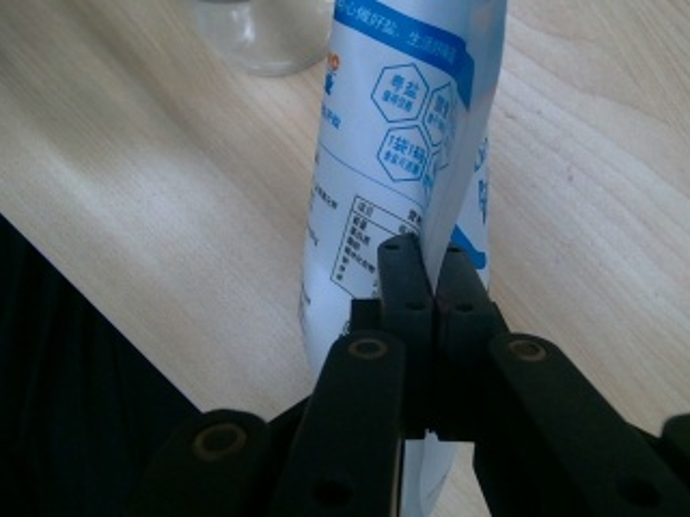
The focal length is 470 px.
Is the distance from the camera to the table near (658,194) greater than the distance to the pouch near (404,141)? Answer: yes
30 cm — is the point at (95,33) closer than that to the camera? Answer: yes
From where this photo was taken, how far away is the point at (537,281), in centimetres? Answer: About 23.0 cm.
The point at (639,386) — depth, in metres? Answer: Close to 0.231 m.
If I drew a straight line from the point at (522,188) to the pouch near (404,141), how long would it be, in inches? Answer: Best guess: 4.9 in.
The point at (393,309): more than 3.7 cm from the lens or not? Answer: yes
